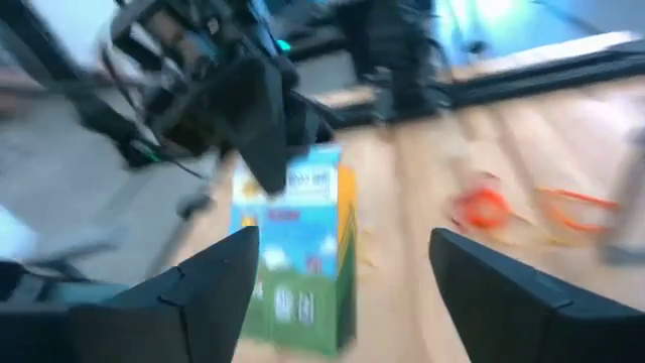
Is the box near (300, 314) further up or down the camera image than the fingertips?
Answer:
down
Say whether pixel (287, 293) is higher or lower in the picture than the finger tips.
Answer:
lower
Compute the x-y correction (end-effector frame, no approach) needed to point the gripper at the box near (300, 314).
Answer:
2.0 cm to the left; 6.3 cm down
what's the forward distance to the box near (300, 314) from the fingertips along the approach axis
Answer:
3.4 cm
